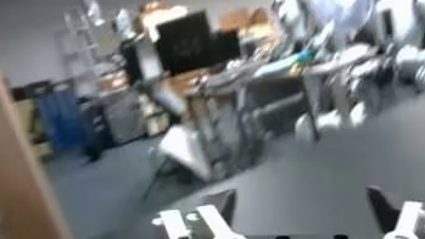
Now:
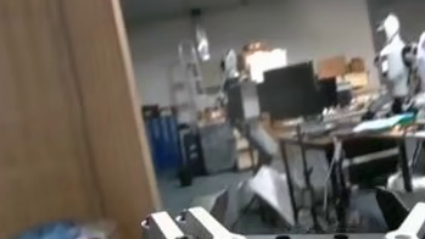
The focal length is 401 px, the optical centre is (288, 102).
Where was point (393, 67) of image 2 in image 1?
[290, 11]
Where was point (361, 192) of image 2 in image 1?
[274, 138]
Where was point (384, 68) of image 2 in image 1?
[281, 13]
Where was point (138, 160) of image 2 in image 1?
[3, 124]
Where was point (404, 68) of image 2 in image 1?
[300, 11]
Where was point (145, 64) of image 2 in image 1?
[26, 37]
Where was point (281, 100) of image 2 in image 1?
[180, 55]
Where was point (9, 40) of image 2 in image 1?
out of view
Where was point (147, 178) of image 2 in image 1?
[18, 141]
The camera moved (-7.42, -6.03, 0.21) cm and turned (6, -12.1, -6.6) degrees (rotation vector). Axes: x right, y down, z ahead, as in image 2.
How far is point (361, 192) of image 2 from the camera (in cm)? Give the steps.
Match in image 1: (274, 138)
Lens distortion: small
With the camera's turn undone = (274, 138) rotated by (-6, 12.1, 6.6) degrees = (353, 185)
Disparity in x = 353 − 361 = -8 px, too small to triangulate
Estimated depth ≈ 379.0 cm
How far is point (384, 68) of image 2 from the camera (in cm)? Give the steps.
Match in image 1: (281, 13)
Lens distortion: small
With the camera's turn undone = (281, 13) rotated by (-6, 12.1, 6.6) degrees = (374, 60)
Disparity in x = 374 − 384 = -10 px
Pixels from centre = 374 − 288 = 86 px
Depth = (focal length × move right − pixels from centre × move ahead) / disparity = (401 × (-7.42) − 86 × 0.21) / (-10) = (-2975.42 − 18.06) / (-10) = -2993.48 / (-10) = 299.3 cm
